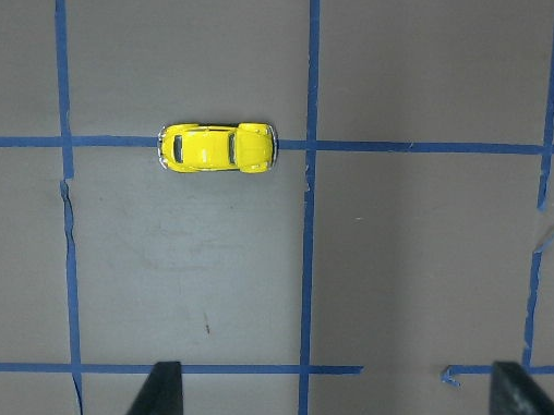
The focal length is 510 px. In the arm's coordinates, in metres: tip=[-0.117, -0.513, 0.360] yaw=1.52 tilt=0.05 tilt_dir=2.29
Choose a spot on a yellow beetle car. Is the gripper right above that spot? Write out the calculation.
Yellow beetle car: pixel (189, 147)
Where the gripper would land: (296, 221)
Gap right in the image: about -0.099 m
Gap up in the image: about 0.077 m
Image right, in the arm's axes = (cos(yaw), sin(yaw)) = (cos(1.52), sin(1.52)) = (0.051, 0.999)
Image up, in the arm's axes = (-sin(yaw), cos(yaw)) = (-0.999, 0.051)
Move = gap right * image right + gap up * image up = -0.099 * (0.051, 0.999) + 0.077 * (-0.999, 0.051) = (-0.082, -0.095) m
Goal = tip + move = (-0.117, -0.513) + (-0.082, -0.095) = (-0.199, -0.608) m
Length of the move = sqrt((-0.082)^2 + (-0.095)^2) = 0.125 m
Lined up (within 0.02 m)? 0.125 >= 0.02, so no
